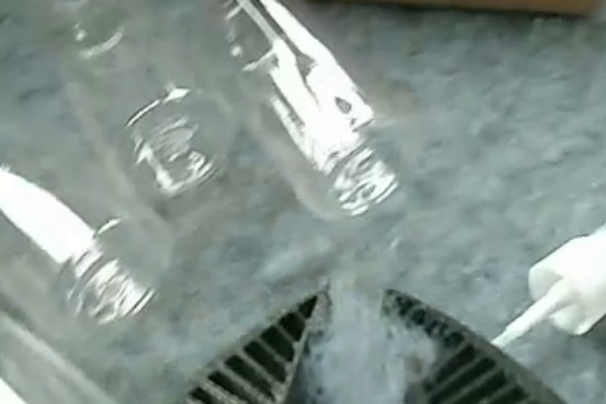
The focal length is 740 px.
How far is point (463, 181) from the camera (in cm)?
24.6
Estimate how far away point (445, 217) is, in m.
0.24
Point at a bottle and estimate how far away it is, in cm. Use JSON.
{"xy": [161, 132], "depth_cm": 26.2}
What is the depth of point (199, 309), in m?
0.22
